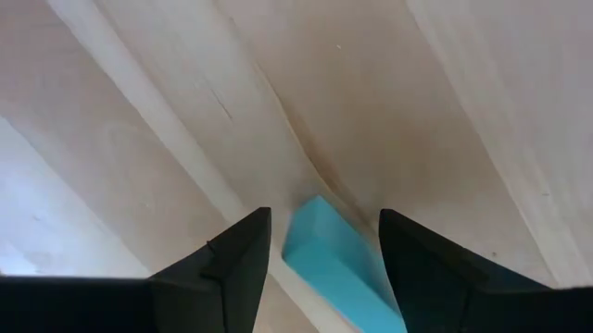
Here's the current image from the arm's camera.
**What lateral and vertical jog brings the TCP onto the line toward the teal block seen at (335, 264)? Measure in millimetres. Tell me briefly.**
Move 1 mm right and 3 mm down to align with the teal block seen at (335, 264).

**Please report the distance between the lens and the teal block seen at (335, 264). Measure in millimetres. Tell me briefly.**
I'd say 91 mm.

